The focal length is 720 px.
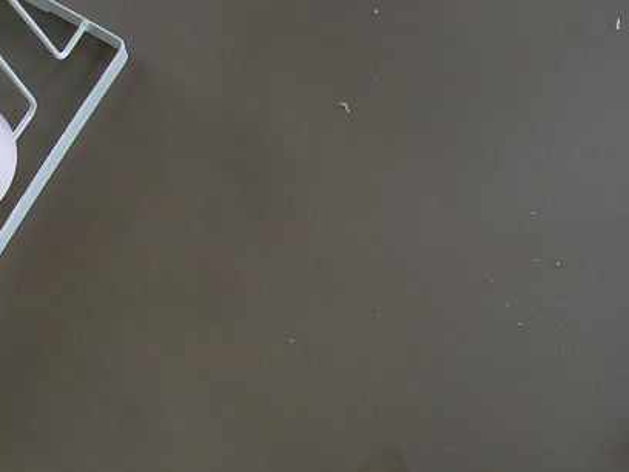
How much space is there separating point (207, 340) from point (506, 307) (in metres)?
0.167

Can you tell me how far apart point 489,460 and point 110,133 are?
0.903 feet

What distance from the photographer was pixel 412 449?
382 mm

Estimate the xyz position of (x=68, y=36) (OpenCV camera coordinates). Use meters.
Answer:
(-0.142, -0.115, 0.412)

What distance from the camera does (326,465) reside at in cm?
37.5

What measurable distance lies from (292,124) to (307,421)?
0.168 m

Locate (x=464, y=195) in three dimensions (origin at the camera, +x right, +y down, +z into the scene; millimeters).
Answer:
(85, -23, 419)

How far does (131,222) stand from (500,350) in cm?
21.5

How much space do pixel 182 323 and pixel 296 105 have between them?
0.464ft

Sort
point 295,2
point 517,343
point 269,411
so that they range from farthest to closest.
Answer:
point 295,2
point 517,343
point 269,411

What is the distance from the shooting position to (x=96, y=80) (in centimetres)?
40.9

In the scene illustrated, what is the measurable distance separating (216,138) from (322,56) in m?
0.080

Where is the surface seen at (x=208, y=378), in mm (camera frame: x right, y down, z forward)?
(-56, 76, 378)

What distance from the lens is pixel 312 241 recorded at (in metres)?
0.402

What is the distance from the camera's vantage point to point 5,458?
35.6 centimetres

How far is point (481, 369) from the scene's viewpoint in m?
0.397

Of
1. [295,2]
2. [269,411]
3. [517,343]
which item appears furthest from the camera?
[295,2]

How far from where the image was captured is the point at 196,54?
1.378ft

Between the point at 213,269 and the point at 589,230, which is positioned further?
the point at 589,230

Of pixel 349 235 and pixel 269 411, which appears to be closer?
pixel 269 411

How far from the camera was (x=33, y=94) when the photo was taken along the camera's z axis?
403mm

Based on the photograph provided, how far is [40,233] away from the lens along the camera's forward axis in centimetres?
38.5
